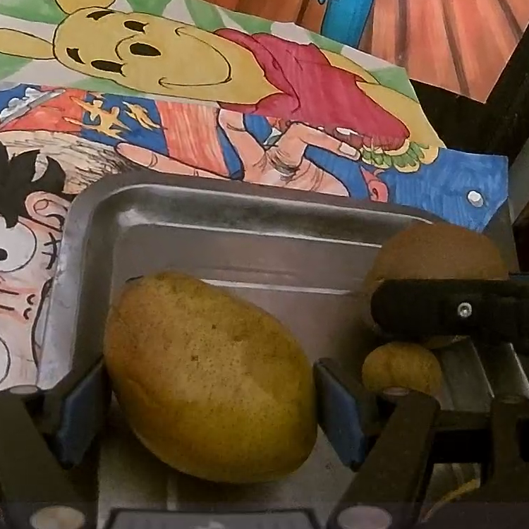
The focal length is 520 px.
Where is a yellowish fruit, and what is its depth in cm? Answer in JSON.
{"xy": [212, 384], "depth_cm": 11.9}
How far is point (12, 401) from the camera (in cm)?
9.4
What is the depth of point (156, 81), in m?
0.340
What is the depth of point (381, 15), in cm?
70.6
